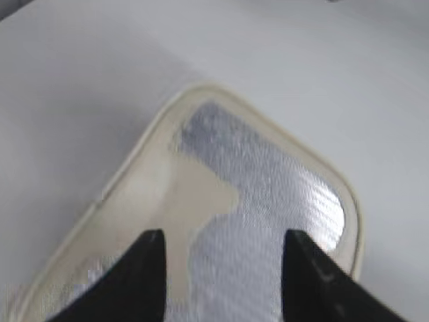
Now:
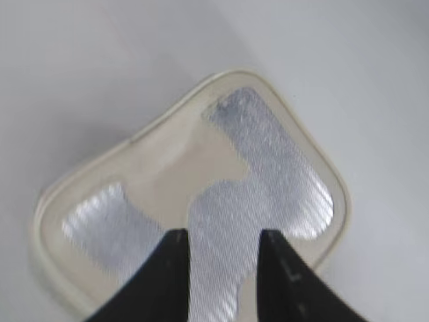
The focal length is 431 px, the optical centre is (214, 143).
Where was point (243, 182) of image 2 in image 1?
[237, 210]
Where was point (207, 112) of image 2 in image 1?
[173, 143]
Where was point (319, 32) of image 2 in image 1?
[257, 32]
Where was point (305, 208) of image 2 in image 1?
[313, 218]
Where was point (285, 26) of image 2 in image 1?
[221, 36]
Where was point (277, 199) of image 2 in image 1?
[280, 216]
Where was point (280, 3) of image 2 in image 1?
[209, 14]
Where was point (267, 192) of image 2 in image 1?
[267, 212]
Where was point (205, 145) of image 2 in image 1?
[181, 182]
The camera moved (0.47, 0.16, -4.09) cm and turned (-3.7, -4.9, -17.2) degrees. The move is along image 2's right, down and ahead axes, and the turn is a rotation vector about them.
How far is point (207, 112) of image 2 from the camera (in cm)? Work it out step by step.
Match in image 1: (173, 143)
Lens distortion: small
Without the rotation = (173, 143) rotated by (3.7, 4.9, 17.2) degrees = (215, 109)
Shift in x = 215 - 207 = 8 px, too small to triangulate
Depth by eye ≈ 29.2 cm
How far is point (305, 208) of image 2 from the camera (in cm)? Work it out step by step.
Match in image 1: (313, 218)
Lens distortion: small
Without the rotation = (313, 218) rotated by (3.7, 4.9, 17.2) degrees = (328, 223)
Shift in x = 328 - 305 = 23 px
Pixels from centre = 328 - 214 = 114 px
Depth = (focal length · move right - pixels from centre · move ahead) / shift = (431 · 0.47 - 114 · (-4.09)) / 23 = (202.57 - (-466.26)) / 23 = 668.83 / 23 = 29.1 cm
